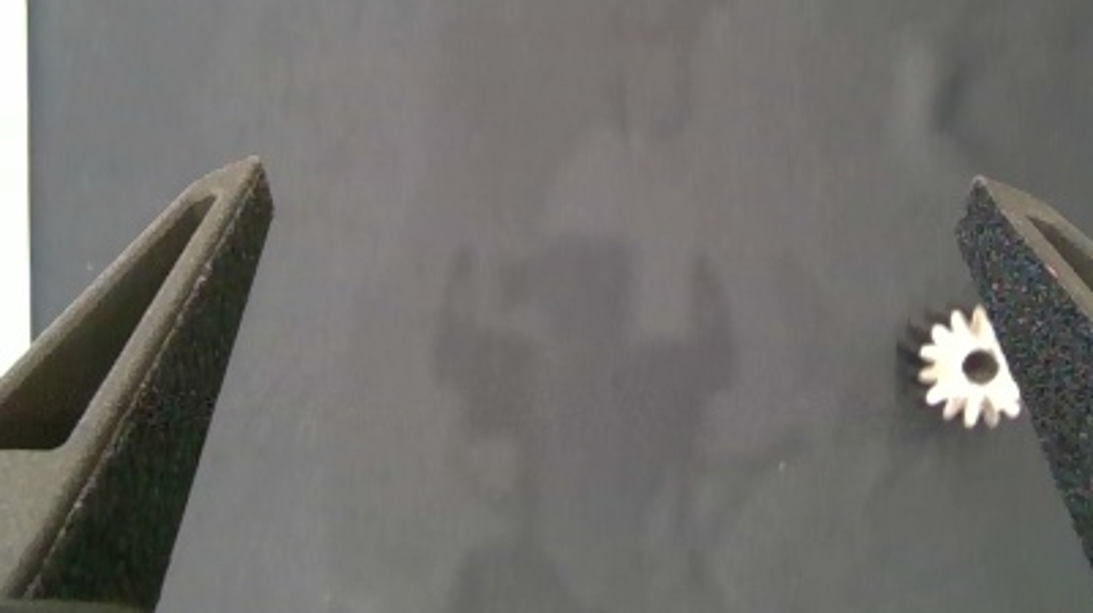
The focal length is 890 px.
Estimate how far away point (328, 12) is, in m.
0.416
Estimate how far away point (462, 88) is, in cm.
41.4
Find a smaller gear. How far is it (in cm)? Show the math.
Location: (952, 347)
Edges: (935, 317), (978, 417)
Apparent size = √((978 − 935)² + (417 − 317)²) = 109 px
Real size ≈ 4.6 cm
Distance from the camera = focal length × real size / apparent size = 890 × 4.6 / 109 = 37.6 cm
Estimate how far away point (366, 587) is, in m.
0.420
